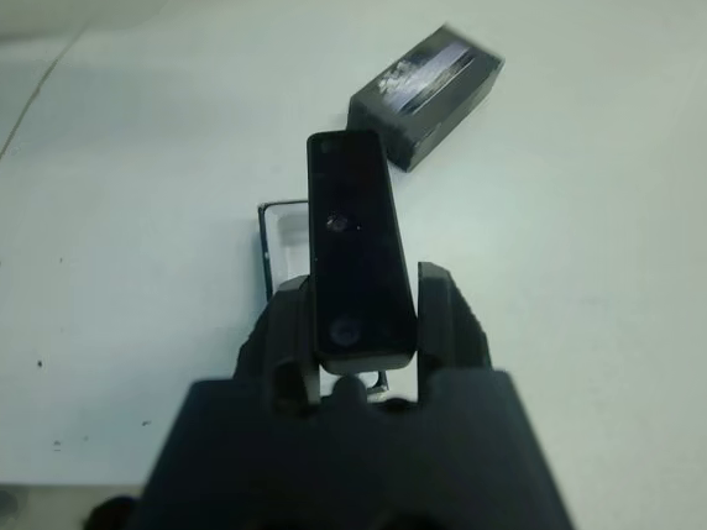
From where this photo was taken, how far away is the surface at (544, 6)?
A) 74 cm
B) 107 cm
C) 51 cm
D) 36 cm
D)
Work out how far the surface at (108, 185) is from the camera's viewpoint.
A) 5 cm
B) 8 cm
C) 13 cm
D) 22 cm
D)
Can you estimate how far the surface at (51, 304) is from the surface at (561, 362)?
A) 27 cm
B) 13 cm
A)
